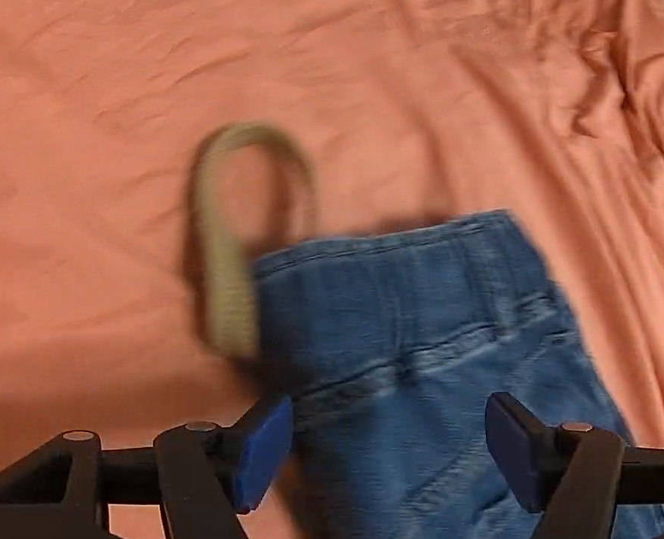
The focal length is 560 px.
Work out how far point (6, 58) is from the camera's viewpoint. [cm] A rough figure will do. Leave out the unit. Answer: 17
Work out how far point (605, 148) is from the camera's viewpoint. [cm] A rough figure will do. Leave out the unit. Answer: 54
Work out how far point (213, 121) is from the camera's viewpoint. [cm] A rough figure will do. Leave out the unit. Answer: 22
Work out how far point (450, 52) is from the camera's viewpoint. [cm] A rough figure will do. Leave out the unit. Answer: 38
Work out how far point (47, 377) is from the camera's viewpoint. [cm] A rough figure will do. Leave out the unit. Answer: 15
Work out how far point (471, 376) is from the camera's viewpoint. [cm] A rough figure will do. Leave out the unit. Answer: 24
